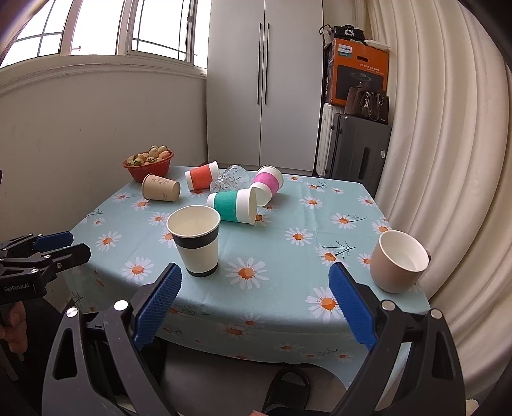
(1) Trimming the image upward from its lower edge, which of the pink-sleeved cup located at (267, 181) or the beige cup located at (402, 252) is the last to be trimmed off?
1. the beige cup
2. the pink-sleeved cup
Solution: 2
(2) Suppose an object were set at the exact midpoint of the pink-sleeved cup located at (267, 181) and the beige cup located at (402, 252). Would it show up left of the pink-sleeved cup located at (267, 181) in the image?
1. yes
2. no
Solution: 2
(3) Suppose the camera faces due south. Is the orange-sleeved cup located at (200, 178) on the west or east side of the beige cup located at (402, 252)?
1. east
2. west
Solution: 1
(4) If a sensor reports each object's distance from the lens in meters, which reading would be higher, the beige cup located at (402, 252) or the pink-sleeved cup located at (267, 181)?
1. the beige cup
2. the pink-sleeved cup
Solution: 2
